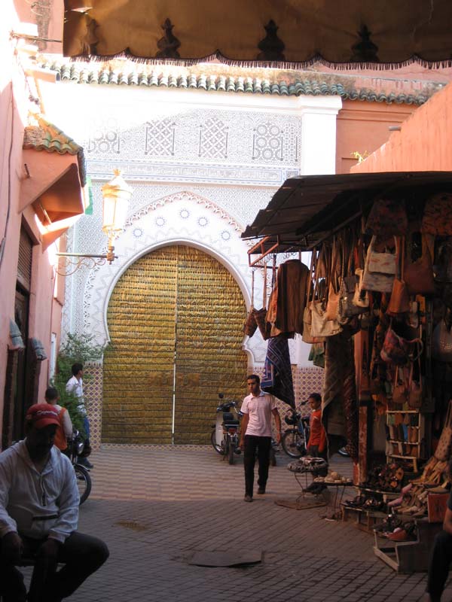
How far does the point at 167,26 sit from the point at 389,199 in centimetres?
336

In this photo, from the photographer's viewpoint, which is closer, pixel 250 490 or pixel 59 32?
pixel 59 32

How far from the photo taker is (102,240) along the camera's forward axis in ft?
51.0

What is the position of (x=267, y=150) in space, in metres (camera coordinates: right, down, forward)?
(0.81, -2.97, 16.05)

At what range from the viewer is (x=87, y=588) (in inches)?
224

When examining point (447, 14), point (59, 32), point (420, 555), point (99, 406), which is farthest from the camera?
point (99, 406)

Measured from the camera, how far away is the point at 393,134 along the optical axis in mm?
9445

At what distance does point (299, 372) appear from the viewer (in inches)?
609

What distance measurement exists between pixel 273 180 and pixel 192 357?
12.6ft

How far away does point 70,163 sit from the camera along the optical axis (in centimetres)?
821

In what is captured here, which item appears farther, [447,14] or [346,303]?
[346,303]

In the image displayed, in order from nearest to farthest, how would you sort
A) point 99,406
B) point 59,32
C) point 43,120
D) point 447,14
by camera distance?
point 447,14, point 59,32, point 43,120, point 99,406

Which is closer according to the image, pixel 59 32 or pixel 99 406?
pixel 59 32

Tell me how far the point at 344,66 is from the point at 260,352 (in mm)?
12296

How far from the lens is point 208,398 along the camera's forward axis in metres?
16.0

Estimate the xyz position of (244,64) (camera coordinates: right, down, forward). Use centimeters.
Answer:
(8, -106, 362)

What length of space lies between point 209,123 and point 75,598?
1195 centimetres

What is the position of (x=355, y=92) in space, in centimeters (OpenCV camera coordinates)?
(255, -409, 1595)

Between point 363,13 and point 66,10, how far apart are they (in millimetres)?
1264

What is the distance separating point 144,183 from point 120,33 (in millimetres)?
12342

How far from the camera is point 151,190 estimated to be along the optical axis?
15766 millimetres

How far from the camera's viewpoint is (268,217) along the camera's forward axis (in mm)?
7254

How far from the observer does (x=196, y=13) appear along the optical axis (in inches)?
136
